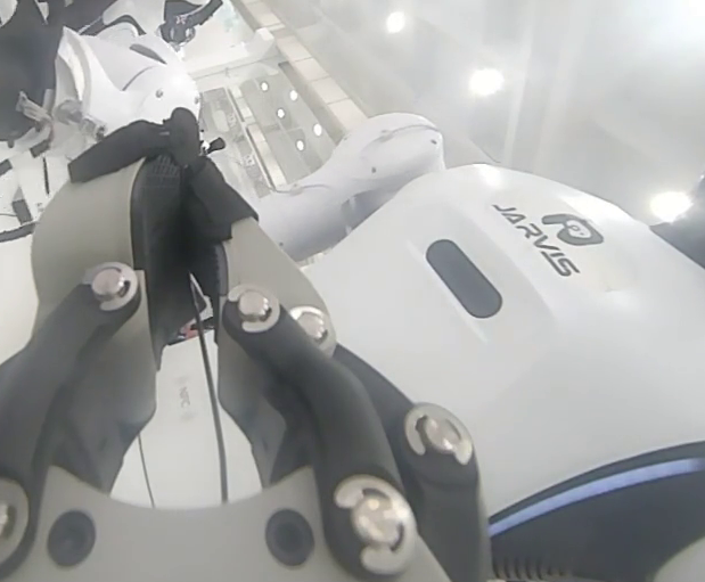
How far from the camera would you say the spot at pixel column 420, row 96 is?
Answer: 583.0cm
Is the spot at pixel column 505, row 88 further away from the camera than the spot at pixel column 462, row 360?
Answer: Yes
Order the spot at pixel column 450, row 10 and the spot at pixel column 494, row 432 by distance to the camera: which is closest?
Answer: The spot at pixel column 494, row 432
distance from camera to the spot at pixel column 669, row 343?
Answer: 37.0cm
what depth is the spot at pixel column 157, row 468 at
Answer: 37.7cm
